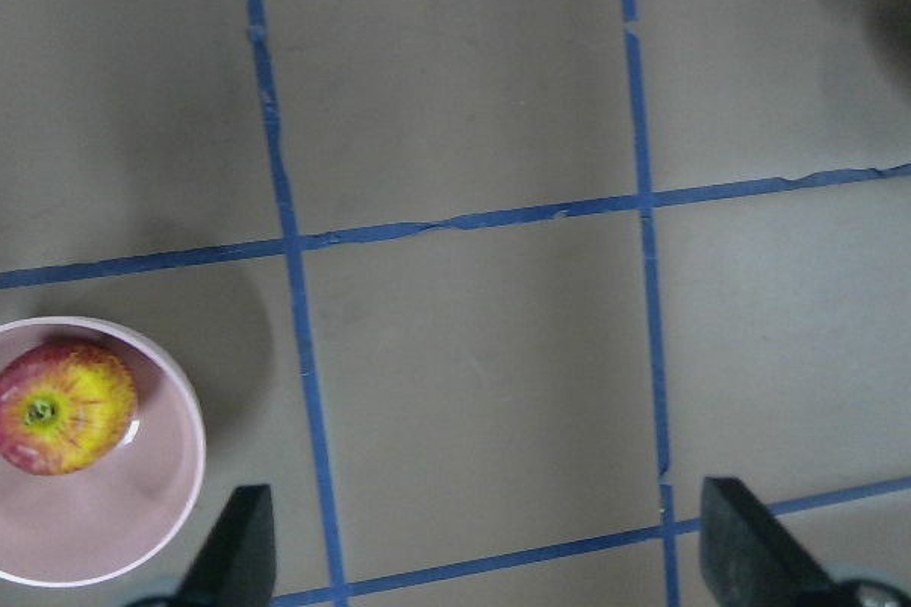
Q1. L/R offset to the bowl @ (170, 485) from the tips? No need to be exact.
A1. 17 cm left

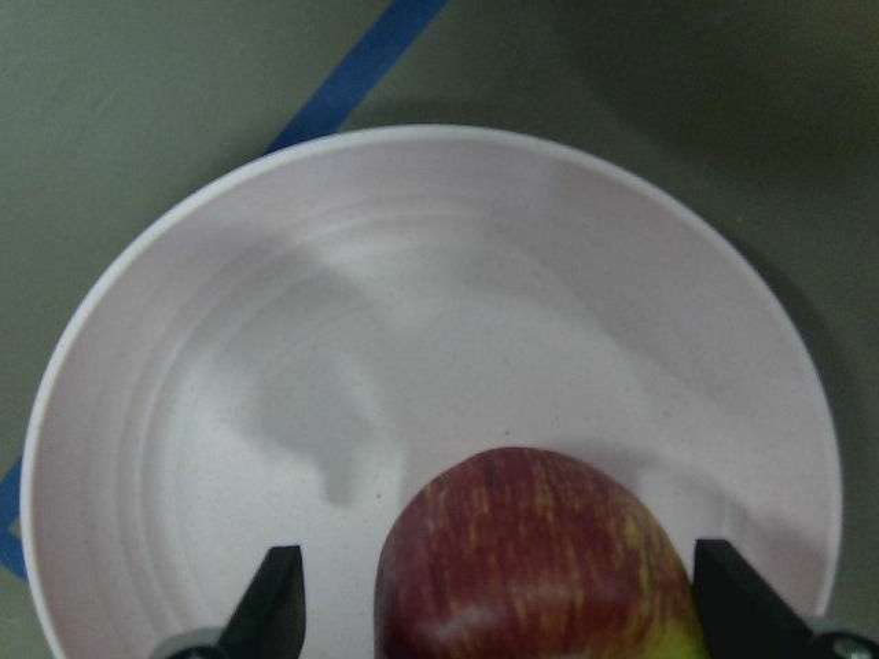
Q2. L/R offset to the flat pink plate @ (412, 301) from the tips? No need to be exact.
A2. 2 cm left

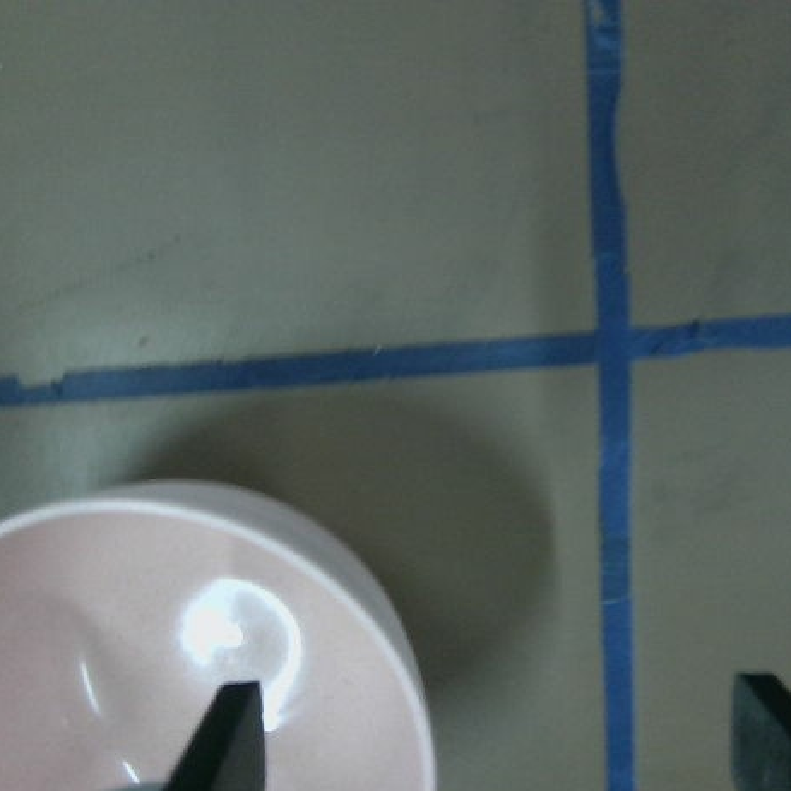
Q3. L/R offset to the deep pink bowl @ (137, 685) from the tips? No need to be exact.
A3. 11 cm left

